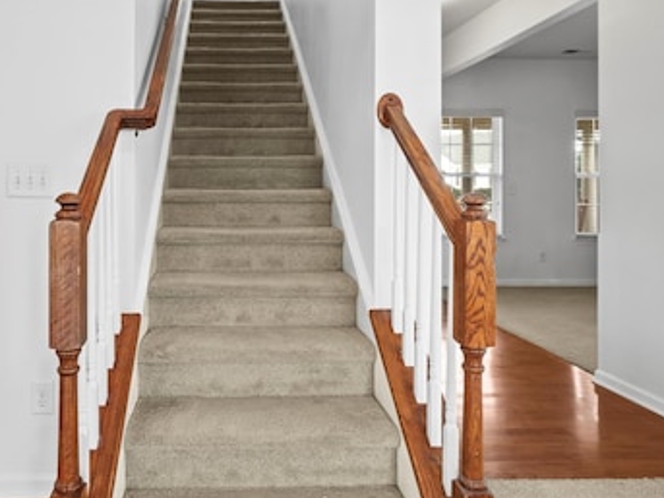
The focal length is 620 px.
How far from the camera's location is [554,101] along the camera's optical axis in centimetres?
787

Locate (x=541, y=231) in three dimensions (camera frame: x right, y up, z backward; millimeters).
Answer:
(2469, 236, -8006)

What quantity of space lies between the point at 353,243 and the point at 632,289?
1.94 metres

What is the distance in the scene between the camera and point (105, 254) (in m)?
1.90

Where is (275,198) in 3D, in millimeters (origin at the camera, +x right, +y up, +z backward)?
(-295, 258, -3133)

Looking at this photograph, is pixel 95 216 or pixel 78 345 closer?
pixel 78 345

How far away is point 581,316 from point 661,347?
8.11 ft

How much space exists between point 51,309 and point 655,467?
2596 mm

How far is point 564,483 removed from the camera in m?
2.68

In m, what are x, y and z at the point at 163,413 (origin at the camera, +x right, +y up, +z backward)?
(-0.59, -0.57, -2.12)

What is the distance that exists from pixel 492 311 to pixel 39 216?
5.30 ft

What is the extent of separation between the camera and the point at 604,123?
13.2ft

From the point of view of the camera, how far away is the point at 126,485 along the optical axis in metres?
1.95

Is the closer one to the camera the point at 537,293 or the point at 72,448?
the point at 72,448

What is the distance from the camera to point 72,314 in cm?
149

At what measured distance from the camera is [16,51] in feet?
7.05

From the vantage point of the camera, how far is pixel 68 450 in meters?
1.54

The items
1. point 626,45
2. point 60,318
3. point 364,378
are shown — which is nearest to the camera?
point 60,318

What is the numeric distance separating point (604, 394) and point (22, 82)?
350 cm

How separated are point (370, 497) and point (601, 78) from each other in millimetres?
3153

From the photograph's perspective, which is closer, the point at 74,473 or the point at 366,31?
the point at 74,473

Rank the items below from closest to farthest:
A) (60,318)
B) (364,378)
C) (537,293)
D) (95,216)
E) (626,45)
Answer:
(60,318), (95,216), (364,378), (626,45), (537,293)

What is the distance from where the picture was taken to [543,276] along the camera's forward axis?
8036 millimetres
